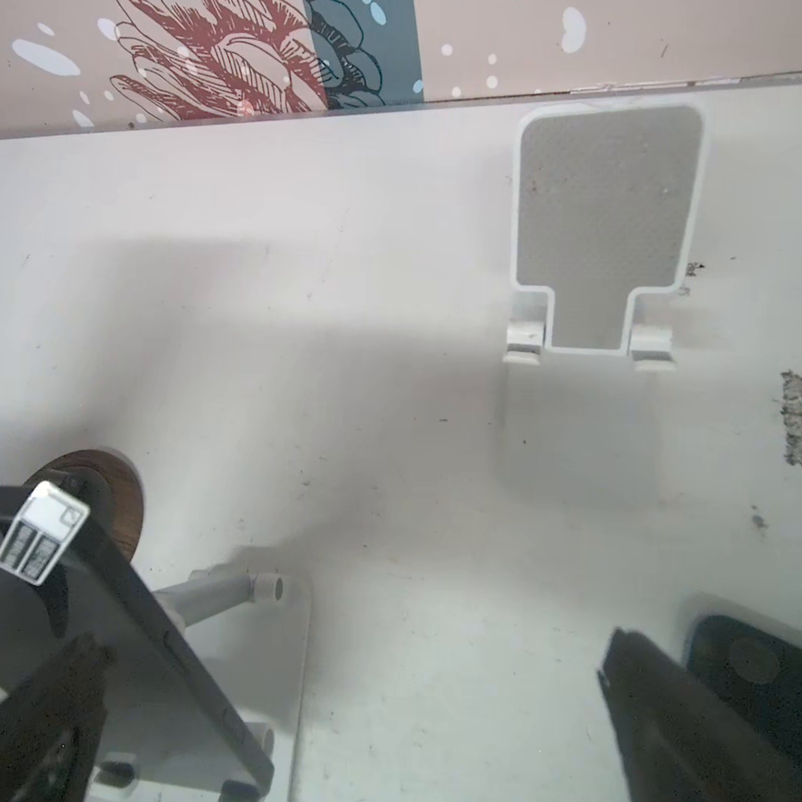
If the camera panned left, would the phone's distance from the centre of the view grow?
No.
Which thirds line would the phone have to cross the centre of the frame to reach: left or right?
Right.
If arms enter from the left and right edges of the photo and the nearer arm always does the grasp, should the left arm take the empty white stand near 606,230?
No.
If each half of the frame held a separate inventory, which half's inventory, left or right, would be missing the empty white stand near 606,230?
Left.
